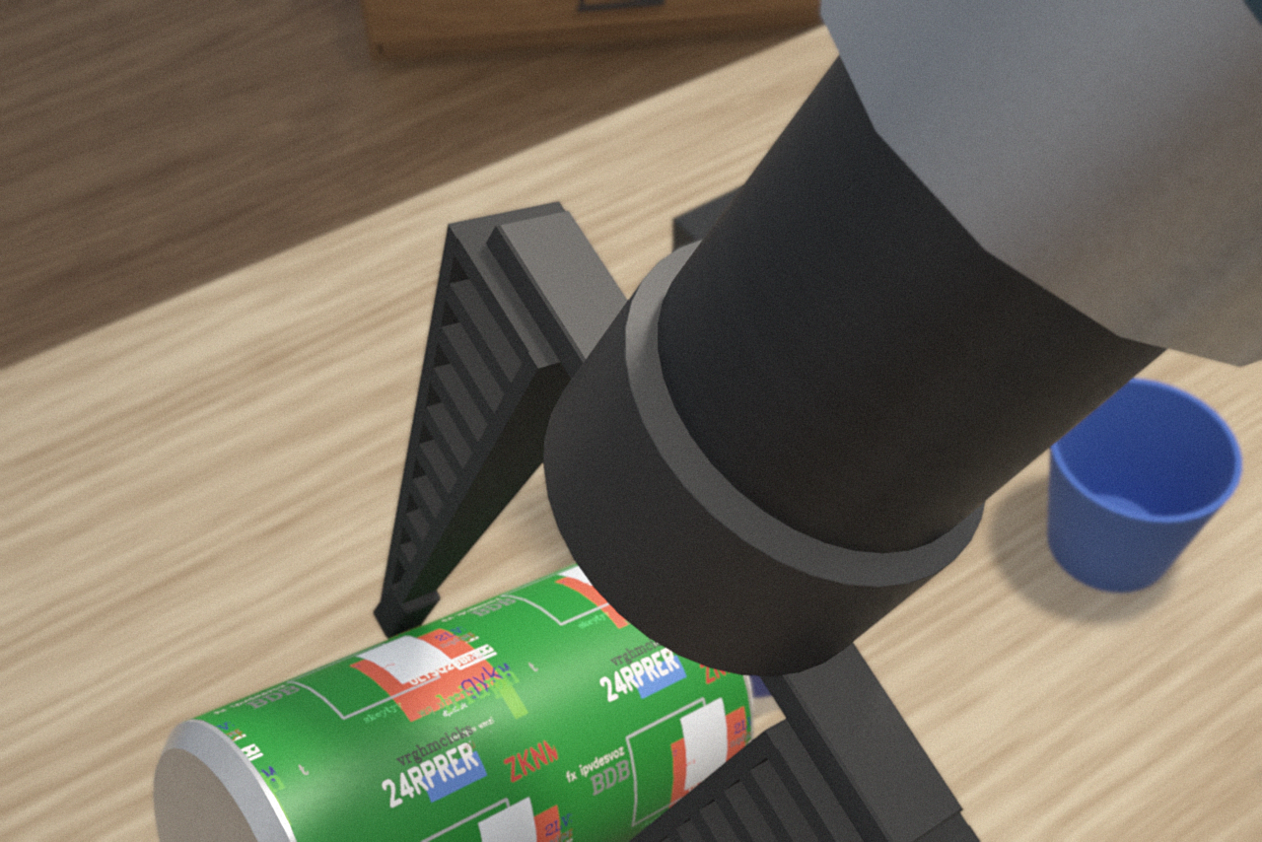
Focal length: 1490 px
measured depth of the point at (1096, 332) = 168 mm.
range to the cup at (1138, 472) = 750 mm.
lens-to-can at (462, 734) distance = 299 mm.
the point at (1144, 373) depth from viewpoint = 825 mm.
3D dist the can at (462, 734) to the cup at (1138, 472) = 537 mm.
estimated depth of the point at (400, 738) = 293 mm.
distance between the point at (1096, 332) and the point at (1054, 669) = 569 mm.
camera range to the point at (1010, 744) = 678 mm.
